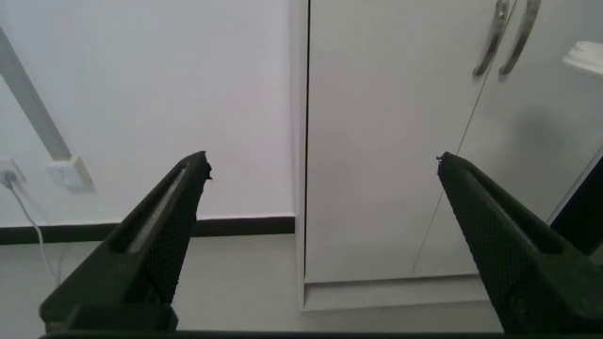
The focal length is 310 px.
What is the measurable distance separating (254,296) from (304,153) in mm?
477

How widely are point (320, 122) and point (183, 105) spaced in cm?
37.3

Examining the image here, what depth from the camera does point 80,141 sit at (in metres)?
0.679

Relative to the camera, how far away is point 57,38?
564 millimetres

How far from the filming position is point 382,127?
429 millimetres

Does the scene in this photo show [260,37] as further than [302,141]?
Yes

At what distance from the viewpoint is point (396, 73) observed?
38.3 centimetres

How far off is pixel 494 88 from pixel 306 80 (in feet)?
0.845

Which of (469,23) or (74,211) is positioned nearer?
(469,23)

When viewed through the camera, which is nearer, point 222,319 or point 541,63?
point 541,63

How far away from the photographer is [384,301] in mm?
751

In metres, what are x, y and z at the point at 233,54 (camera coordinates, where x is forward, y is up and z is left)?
(0.604, 0.234, 0.128)

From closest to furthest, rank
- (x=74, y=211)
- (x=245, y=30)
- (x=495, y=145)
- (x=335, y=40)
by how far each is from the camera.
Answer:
(x=335, y=40) < (x=495, y=145) < (x=245, y=30) < (x=74, y=211)

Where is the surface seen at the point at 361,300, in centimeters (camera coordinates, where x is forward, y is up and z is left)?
(74.6, -31.5, -15.5)

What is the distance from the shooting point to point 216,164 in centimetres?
73.8

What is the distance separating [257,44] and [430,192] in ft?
1.389

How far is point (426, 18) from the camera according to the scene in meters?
0.348

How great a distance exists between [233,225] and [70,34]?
1.808 feet

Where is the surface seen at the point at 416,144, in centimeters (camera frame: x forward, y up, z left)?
(45.3, 4.2, -17.7)

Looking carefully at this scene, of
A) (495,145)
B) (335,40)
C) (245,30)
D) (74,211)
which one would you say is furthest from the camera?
(74,211)

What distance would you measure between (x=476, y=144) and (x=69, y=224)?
0.963 meters

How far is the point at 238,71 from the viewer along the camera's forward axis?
62.2cm

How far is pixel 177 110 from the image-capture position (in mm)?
657
